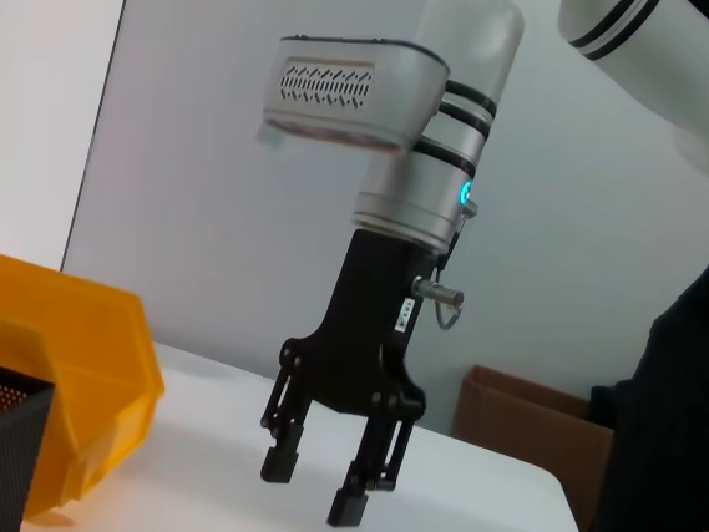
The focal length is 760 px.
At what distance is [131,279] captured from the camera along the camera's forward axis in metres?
0.876

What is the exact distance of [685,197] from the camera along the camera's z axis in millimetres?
2613

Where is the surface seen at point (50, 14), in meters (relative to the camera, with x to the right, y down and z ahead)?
(-0.289, -0.240, 0.720)

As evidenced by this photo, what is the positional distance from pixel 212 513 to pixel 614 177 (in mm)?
2372

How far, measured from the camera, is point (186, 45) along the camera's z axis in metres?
0.847

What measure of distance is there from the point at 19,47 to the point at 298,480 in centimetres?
45.8

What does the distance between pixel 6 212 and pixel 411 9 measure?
1.536 feet

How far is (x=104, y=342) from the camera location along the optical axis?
519 millimetres

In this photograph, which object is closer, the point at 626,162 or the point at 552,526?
the point at 552,526

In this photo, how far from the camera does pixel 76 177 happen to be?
0.854m

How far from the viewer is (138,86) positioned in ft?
2.805

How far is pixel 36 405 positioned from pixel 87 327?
18.5 cm

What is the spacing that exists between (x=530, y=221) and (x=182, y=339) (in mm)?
1963

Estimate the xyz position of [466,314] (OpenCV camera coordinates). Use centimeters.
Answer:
(39.7, 17.2, 270.2)

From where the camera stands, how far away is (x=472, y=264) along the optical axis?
2682mm

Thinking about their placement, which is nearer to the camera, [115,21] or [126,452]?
[126,452]

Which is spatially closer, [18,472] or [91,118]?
[18,472]

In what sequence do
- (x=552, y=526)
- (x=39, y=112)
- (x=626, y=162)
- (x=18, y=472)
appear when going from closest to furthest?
(x=18, y=472) < (x=552, y=526) < (x=39, y=112) < (x=626, y=162)

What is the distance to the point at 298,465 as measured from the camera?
2.044 ft

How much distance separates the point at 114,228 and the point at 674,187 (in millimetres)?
2215

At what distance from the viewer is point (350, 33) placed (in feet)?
2.730

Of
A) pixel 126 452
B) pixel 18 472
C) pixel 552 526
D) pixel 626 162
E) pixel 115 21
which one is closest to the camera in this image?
pixel 18 472

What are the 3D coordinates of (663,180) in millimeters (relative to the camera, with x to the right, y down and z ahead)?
(1040, -291, 2610)
